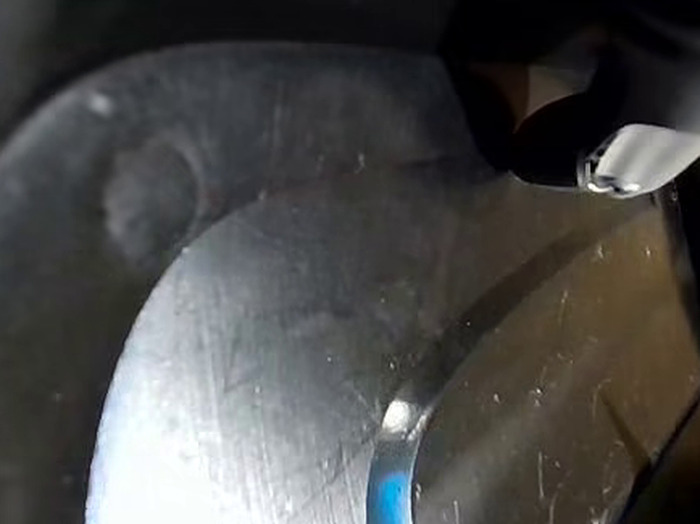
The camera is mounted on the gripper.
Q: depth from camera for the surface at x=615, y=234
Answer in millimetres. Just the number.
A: 120
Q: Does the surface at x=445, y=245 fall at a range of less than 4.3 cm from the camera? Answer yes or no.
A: no
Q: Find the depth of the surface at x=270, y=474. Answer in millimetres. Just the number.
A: 72
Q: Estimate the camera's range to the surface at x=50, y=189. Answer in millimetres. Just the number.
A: 77
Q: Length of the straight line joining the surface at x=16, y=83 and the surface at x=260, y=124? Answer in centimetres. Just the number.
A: 3.9
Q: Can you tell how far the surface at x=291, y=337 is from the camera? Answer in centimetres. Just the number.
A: 7.4
